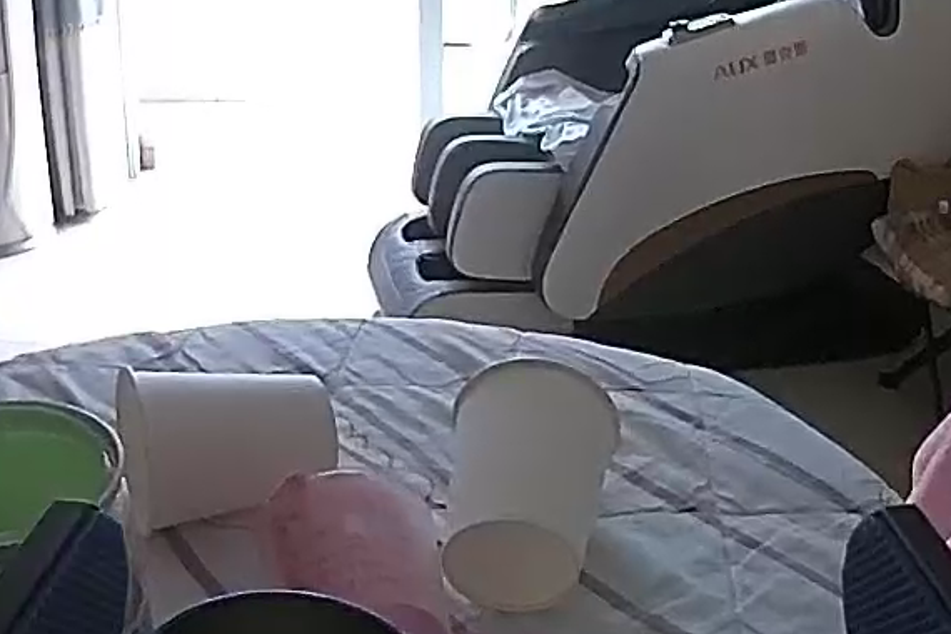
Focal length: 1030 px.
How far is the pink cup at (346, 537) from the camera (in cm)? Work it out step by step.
Physical size ~ 7.4 cm
Endpoints: (274, 494), (451, 599)
Apparent size = sqrt((451 - 274)**2 + (599 - 494)**2) = 206 px
Distance = focal length * physical size / apparent size = 1030 * 7.4 / 206 = 37.0 cm
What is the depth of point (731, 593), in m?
0.395
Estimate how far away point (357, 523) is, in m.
0.352
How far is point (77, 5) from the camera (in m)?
2.742
